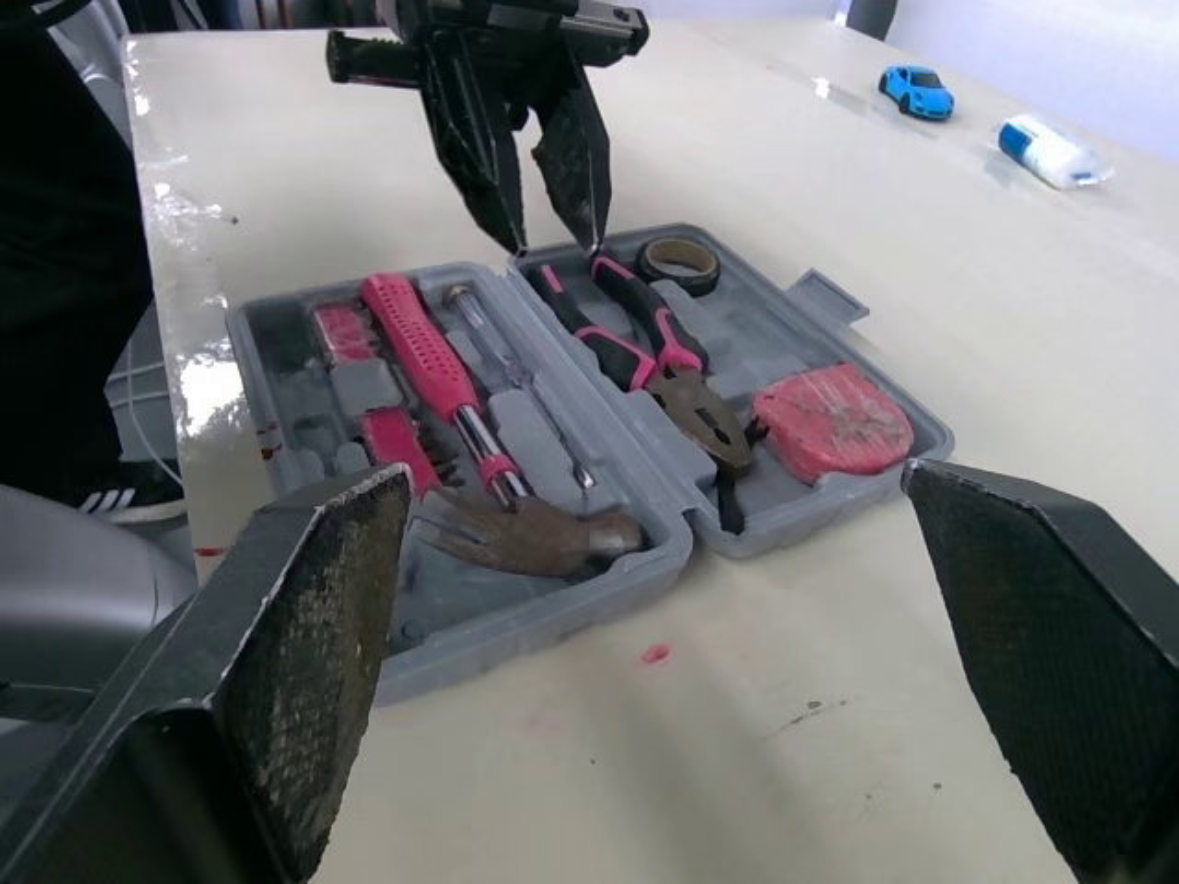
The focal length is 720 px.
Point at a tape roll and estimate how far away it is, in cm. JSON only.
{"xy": [678, 260], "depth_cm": 37.1}
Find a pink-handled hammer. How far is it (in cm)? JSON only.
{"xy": [437, 383], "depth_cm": 28.2}
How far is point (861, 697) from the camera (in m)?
0.215
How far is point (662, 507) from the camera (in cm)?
24.5
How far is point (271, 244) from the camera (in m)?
0.382
